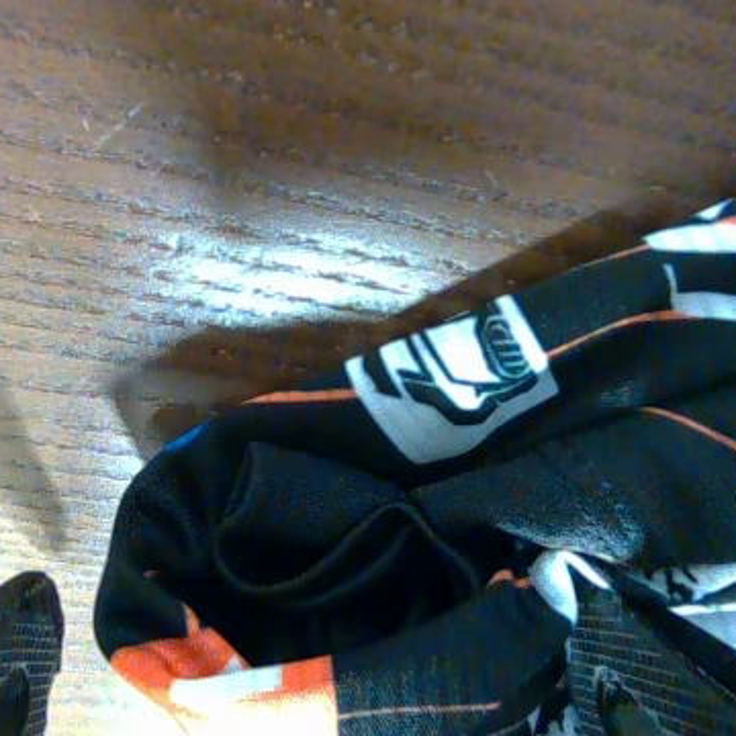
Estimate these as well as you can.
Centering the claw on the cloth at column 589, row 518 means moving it 39 mm to the right and 15 mm up.
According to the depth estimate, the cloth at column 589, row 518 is 89 mm from the camera.
